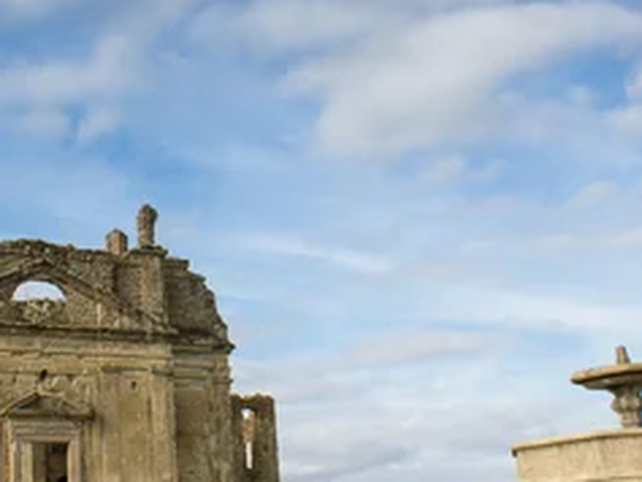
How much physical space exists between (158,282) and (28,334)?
12.2 ft

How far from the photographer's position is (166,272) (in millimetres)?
34566

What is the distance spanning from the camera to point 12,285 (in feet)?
102

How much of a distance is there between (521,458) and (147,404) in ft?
28.3

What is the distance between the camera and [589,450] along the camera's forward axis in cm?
2733

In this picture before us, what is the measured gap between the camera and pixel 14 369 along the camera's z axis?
30.7 m

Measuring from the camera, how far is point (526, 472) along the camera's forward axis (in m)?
28.5

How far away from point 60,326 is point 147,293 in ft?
8.55

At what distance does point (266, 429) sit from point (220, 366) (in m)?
8.02

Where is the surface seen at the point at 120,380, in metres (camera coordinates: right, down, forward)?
(-4.58, 3.19, 31.87)

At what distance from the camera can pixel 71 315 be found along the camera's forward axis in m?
31.7

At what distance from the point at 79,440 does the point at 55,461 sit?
290 inches

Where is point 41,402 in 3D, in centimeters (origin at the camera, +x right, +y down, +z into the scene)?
(-613, 356, 3060)

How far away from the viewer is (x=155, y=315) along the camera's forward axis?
32.7 metres

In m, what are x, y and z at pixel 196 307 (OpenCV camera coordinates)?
(-3.10, 1.65, 34.76)

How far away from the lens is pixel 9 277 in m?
30.9

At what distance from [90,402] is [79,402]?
27cm

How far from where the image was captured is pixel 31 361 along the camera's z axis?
101 ft
